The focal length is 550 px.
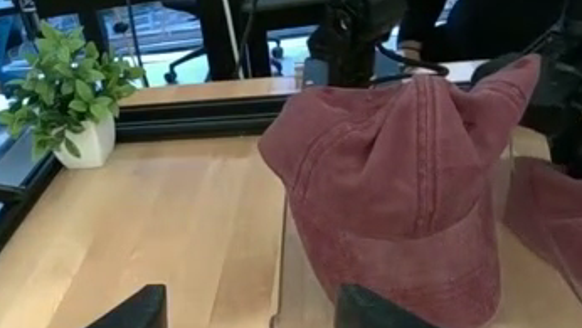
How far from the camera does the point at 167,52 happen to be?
3.289 meters

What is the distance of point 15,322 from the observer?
1.450ft

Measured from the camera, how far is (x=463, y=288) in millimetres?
367

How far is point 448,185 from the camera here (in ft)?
1.064

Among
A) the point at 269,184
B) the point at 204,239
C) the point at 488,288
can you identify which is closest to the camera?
the point at 488,288

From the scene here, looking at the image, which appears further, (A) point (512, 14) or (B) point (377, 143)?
(A) point (512, 14)

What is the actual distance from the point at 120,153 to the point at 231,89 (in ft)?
0.655

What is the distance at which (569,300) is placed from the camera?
1.452 feet

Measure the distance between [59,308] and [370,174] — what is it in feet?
1.015

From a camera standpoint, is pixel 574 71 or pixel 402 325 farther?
pixel 574 71

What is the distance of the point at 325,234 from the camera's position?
0.348 metres

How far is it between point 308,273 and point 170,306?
0.125m

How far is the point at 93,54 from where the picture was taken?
617mm

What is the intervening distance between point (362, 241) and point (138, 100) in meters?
0.553

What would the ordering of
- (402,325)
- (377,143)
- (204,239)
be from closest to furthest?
(402,325) → (377,143) → (204,239)

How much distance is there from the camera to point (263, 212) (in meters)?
0.567

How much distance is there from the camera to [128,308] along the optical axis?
0.087 metres

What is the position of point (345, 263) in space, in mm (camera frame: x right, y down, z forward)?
(34, 64, 353)

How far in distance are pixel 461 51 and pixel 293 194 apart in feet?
3.847

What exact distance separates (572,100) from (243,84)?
0.466 m

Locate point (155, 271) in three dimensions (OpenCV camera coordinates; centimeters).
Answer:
(-12.7, 10.1, 49.4)

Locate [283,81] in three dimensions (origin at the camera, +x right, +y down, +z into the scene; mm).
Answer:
(-15, -119, 820)

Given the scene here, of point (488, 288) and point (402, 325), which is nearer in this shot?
point (402, 325)
